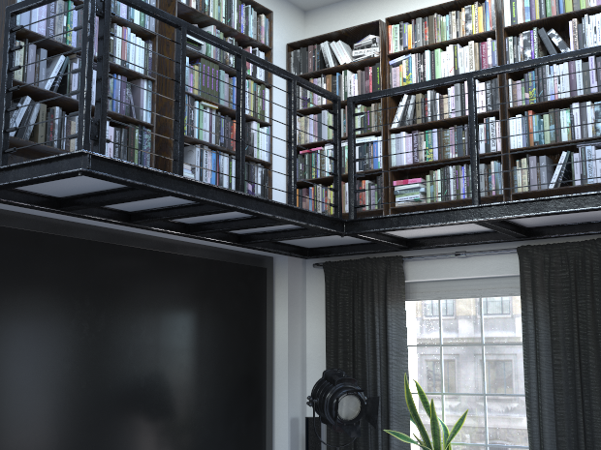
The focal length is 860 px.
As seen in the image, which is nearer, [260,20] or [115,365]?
[115,365]

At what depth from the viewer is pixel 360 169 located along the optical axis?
6343mm

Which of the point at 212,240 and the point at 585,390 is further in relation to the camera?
the point at 212,240

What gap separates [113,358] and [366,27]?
3139 millimetres

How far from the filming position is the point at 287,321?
6.56 metres

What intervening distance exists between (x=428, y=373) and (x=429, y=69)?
2.20 meters

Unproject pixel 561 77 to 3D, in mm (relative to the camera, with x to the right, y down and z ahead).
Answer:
(1700, -960, 5595)

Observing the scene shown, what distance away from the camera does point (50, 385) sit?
480cm

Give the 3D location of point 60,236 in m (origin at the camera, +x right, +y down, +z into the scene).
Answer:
(-1.39, 0.07, 4.95)

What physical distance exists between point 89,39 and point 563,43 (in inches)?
127

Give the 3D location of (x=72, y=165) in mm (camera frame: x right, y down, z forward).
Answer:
(-1017, -264, 3809)

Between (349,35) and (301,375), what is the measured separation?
8.76 feet

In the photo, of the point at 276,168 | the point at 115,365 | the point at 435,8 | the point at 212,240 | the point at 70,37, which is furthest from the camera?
the point at 276,168

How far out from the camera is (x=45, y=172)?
391 cm

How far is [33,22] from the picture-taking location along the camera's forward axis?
13.5 feet

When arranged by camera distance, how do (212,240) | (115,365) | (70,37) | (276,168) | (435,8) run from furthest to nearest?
1. (276,168)
2. (435,8)
3. (212,240)
4. (115,365)
5. (70,37)

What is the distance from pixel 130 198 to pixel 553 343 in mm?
2872

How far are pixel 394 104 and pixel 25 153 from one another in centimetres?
287

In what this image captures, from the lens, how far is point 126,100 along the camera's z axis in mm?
4959

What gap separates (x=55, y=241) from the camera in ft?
16.1

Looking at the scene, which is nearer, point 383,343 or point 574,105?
point 574,105

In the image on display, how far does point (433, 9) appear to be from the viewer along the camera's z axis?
6210 mm

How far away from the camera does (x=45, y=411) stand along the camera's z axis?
15.6 feet
